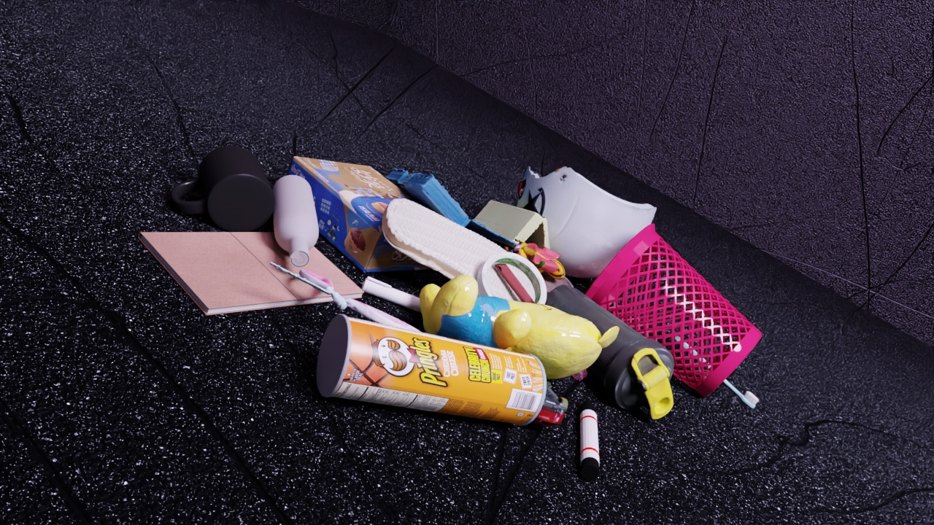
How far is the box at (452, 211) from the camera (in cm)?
105.6
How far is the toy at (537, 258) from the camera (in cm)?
101.4
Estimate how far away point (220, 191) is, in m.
0.78
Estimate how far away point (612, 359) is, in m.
0.85
